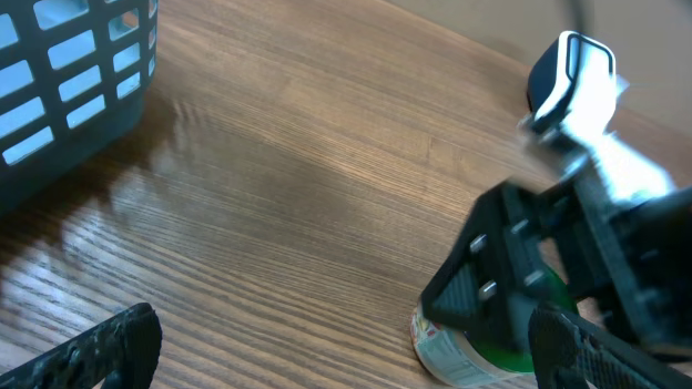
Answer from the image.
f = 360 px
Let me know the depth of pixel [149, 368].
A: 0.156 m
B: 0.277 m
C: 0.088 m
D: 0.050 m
C
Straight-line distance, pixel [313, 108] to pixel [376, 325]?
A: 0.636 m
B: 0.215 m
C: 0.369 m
B
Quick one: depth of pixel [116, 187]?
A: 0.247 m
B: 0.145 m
A
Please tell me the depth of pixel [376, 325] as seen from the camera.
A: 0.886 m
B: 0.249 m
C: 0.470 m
B
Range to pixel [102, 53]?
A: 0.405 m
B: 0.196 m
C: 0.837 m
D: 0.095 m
B
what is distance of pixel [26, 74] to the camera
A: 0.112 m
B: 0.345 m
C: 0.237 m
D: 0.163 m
D
